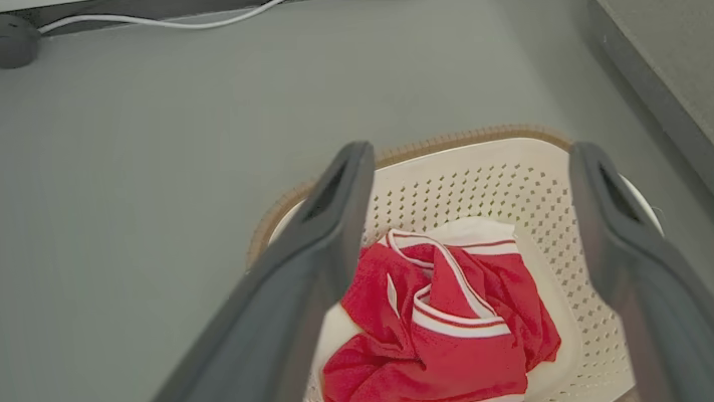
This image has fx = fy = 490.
### Please report the distance between the lens and point 561,119.
1. 143.2cm
2. 53.6cm
3. 32.8cm
4. 87.6cm
2. 53.6cm

### Tell me how far into the scene point 419,307 sits, measured from the camera.
1. 26.3cm
2. 36.8cm
2. 36.8cm

### At what distance from the camera does point 82,20 appear?
1. 28.2cm
2. 55.9cm
2. 55.9cm

### Give me the depth of point 75,29.
1. 198.9cm
2. 131.3cm
3. 57.3cm
4. 86.7cm
3. 57.3cm

### Range to point 262,113?
1. 53.5cm
2. 111.0cm
1. 53.5cm

### How far is point 198,25 from me, looking through this camera?
1. 58.1cm
2. 30.6cm
1. 58.1cm

